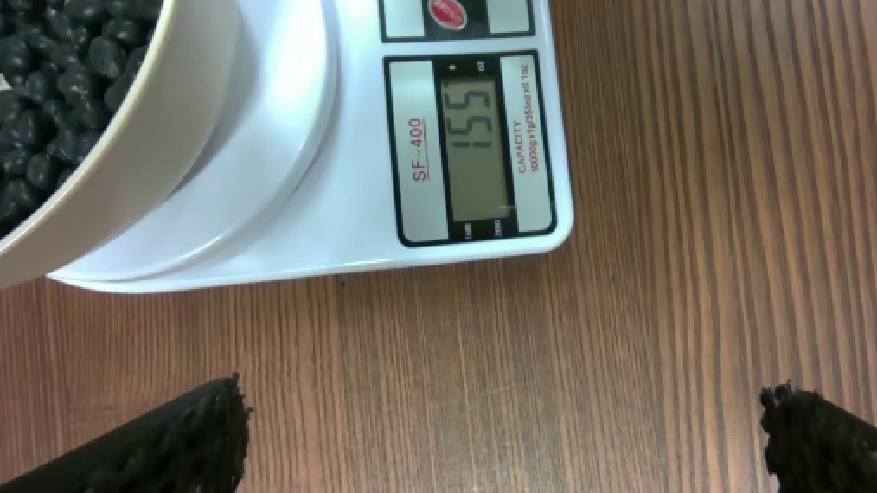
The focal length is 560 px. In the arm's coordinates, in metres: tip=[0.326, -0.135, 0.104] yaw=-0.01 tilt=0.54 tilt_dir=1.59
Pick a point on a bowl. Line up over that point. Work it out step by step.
Bowl: at (132, 170)
Going straight down, the gripper lands at: (522, 328)
Gap right in the image ≈ -0.087 m
Gap up in the image ≈ 0.045 m
Image right, in the arm's axes = (cos(yaw), sin(yaw)) = (cos(-0.01), sin(-0.01)) = (1.000, -0.010)
Image up, in the arm's axes = (-sin(yaw), cos(yaw)) = (0.010, 1.000)
Move = gap right · image right + gap up · image up = -0.087 · (1.000, -0.010) + 0.045 · (0.010, 1.000) = (-0.087, 0.046) m
Target = tip + move = (0.326, -0.135) + (-0.087, 0.046) = (0.239, -0.089) m
Length of the move = √((-0.087)² + 0.046²) = 0.098 m
Lined up before the move (within 0.02 m)? 0.098 ≥ 0.02, so no
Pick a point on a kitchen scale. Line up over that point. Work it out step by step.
Kitchen scale: at (383, 163)
Going straight down, the gripper lands at: (522, 328)
Gap right in the image ≈ -0.050 m
Gap up in the image ≈ 0.060 m
Image right, in the arm's axes = (cos(yaw), sin(yaw)) = (cos(-0.01), sin(-0.01)) = (1.000, -0.010)
Image up, in the arm's axes = (-sin(yaw), cos(yaw)) = (0.010, 1.000)
Move = gap right · image right + gap up · image up = -0.050 · (1.000, -0.010) + 0.060 · (0.010, 1.000) = (-0.049, 0.060) m
Target = tip + move = (0.326, -0.135) + (-0.049, 0.060) = (0.277, -0.075) m
Length of the move = √((-0.049)² + 0.060²) = 0.077 m
Lined up before the move (within 0.02 m)? 0.077 ≥ 0.02, so no
